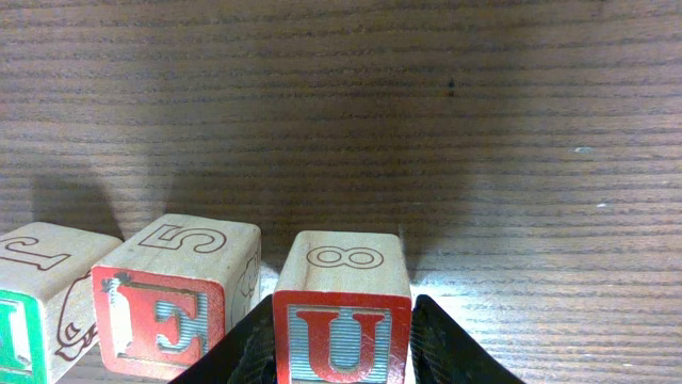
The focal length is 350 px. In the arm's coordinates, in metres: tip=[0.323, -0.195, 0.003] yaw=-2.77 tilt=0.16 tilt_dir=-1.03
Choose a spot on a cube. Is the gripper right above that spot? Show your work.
Cube: pixel (342, 300)
Where the gripper would land: (340, 314)
Gap right in the picture ≈ 0.001 m
Gap up in the picture ≈ 0.017 m
Picture right, in the arm's axes = (cos(yaw), sin(yaw)) = (cos(-2.77), sin(-2.77)) = (-0.932, -0.363)
Picture up, in the arm's axes = (-sin(yaw), cos(yaw)) = (0.363, -0.932)
Move = gap right · picture right + gap up · picture up = 0.001 · (-0.932, -0.363) + 0.017 · (0.363, -0.932) = (0.005, -0.016) m
Goal = tip + move = (0.323, -0.195) + (0.005, -0.016) = (0.328, -0.211) m
Distance to move = √(0.005² + (-0.016)²) = 0.017 m
Lined up (within 0.02 m)? 0.017 < 0.02, so yes
